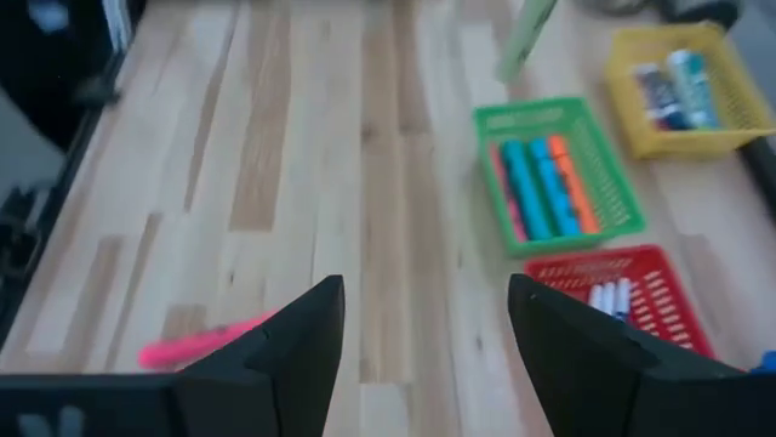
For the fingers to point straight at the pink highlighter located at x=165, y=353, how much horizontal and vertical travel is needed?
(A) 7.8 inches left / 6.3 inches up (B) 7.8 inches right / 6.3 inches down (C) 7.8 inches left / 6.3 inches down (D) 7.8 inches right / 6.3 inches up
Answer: (C) 7.8 inches left / 6.3 inches down
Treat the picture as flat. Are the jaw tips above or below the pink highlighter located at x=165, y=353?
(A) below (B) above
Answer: (B) above
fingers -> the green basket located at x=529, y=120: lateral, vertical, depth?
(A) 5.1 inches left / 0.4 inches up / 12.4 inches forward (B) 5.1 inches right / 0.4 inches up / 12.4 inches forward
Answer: (B) 5.1 inches right / 0.4 inches up / 12.4 inches forward
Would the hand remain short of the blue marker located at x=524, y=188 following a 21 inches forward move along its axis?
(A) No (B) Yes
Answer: (A) No
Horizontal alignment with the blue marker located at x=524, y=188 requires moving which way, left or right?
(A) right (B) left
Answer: (A) right
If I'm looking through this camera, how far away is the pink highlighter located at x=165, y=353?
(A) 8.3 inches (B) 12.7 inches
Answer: (B) 12.7 inches
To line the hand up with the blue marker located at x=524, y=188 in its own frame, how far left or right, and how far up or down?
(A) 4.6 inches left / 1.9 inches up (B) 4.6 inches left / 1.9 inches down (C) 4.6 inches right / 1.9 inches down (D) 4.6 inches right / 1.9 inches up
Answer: (C) 4.6 inches right / 1.9 inches down
